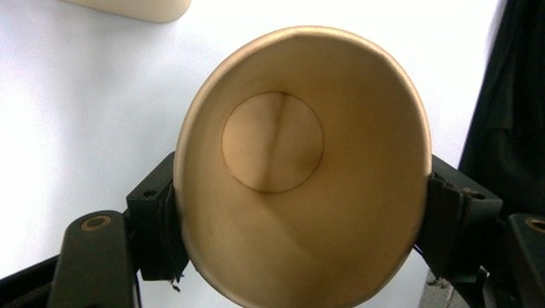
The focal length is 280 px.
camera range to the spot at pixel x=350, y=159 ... 0.100m
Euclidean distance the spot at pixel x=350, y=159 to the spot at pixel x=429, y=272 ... 0.234m
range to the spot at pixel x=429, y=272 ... 0.265m
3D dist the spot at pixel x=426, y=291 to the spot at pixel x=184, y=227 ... 0.288m
